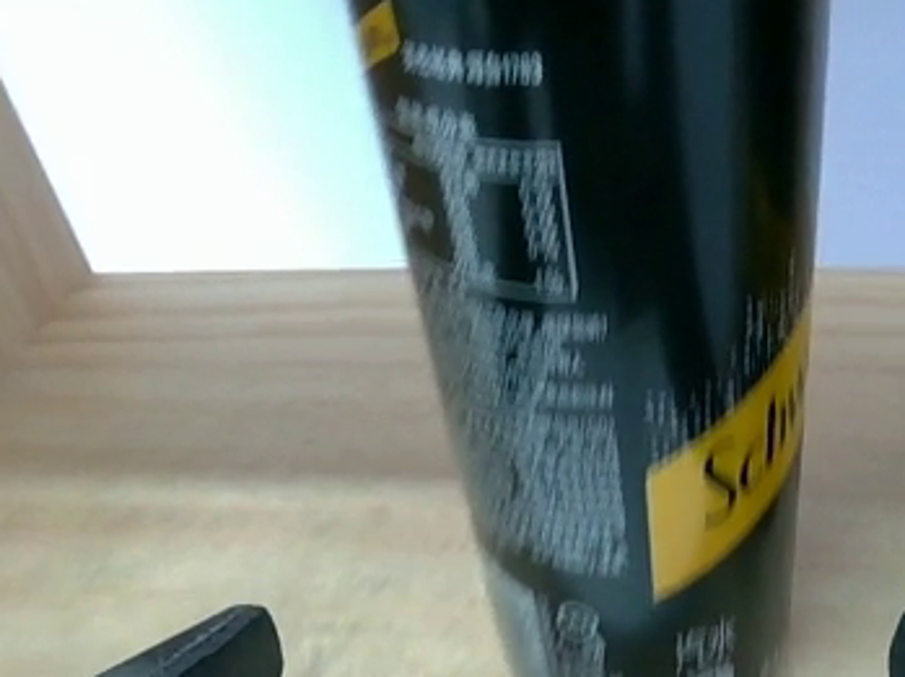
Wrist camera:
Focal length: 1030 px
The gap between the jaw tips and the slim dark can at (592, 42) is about 3 inches.
